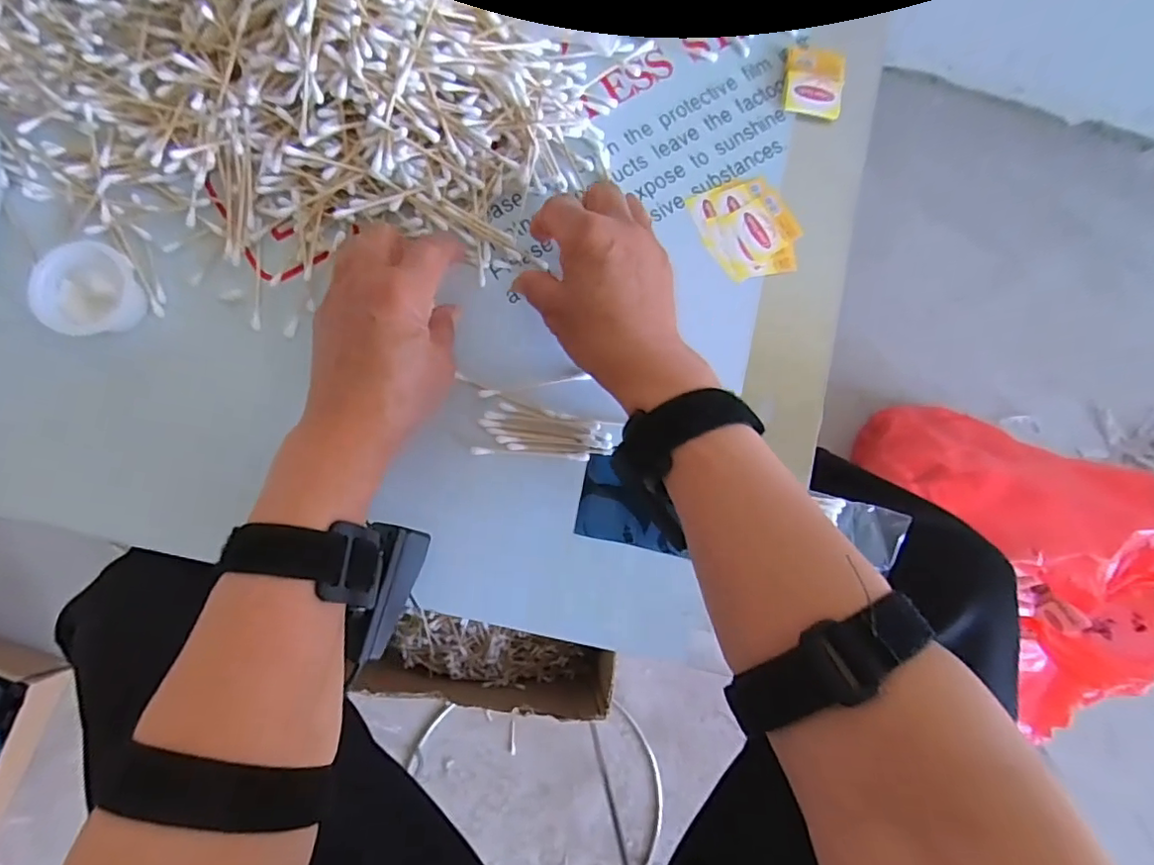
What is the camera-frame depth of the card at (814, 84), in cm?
40.5
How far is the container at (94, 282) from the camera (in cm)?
33.1
